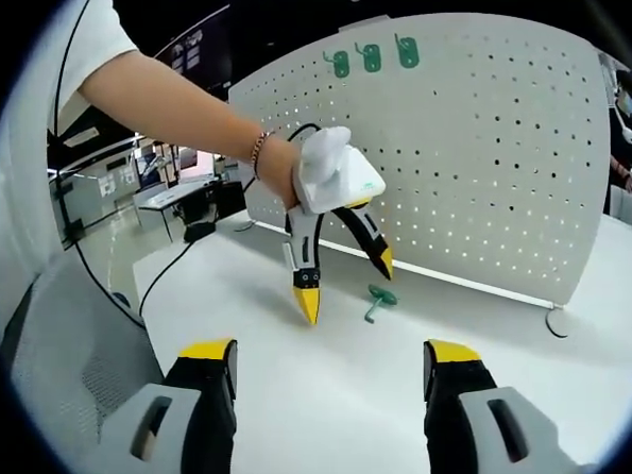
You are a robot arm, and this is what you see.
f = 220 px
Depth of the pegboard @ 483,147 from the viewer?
7.4 inches.

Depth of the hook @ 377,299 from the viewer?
11.0 inches.

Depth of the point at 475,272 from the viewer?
10.0 inches.

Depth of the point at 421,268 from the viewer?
12.4 inches.

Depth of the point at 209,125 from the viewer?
7.8 inches.

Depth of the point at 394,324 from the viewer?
9.4 inches.

